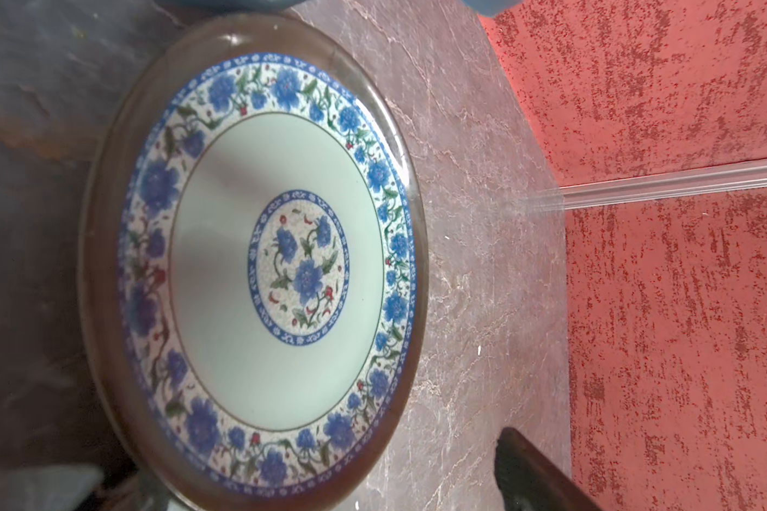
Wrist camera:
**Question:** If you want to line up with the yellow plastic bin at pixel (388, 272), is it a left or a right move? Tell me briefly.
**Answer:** I can't spot any yellow plastic bin.

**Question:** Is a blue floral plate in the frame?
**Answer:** Yes

